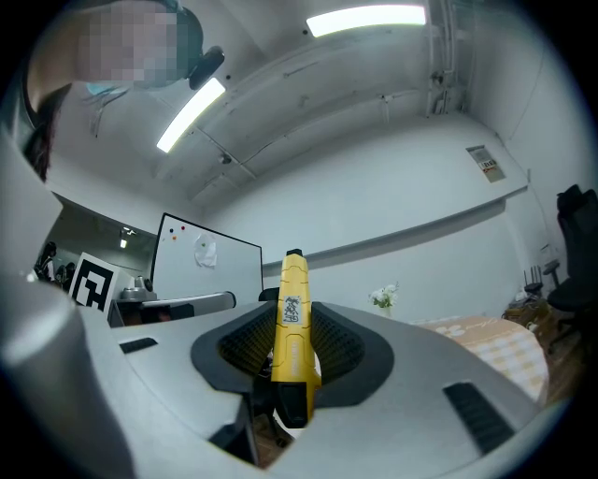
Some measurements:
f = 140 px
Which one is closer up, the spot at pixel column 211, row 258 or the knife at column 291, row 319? knife at column 291, row 319
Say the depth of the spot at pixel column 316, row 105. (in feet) 5.0
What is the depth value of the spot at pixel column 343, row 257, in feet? 4.9
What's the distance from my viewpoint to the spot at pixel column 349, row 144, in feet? 5.6
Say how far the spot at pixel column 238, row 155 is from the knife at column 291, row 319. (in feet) 8.5
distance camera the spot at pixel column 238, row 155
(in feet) 6.8
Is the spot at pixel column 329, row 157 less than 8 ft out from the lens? Yes
